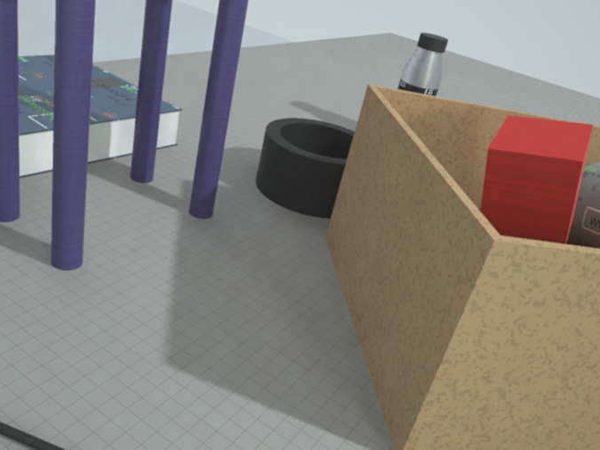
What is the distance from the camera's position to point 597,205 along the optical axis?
36.5cm

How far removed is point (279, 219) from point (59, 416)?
0.782 ft

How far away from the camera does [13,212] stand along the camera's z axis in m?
0.37

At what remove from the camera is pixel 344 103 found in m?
0.79

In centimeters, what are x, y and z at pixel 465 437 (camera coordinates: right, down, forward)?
(7.5, 9.7, 26.9)

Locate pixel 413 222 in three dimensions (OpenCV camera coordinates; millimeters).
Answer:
(56, -1, 288)

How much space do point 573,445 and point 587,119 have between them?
0.88m

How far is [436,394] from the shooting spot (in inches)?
9.93

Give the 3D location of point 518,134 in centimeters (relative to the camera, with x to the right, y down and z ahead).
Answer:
(11.9, -4.9, 32.2)

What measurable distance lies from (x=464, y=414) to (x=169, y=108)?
14.57 inches

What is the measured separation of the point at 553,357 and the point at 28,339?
24.4 cm

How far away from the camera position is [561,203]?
0.30m

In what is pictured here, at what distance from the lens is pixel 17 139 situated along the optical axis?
0.35 m

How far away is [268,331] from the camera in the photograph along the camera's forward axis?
1.088 ft

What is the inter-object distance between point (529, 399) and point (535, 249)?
8.1 centimetres

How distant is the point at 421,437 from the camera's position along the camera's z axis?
0.870 feet

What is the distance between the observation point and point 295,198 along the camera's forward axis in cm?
46.6
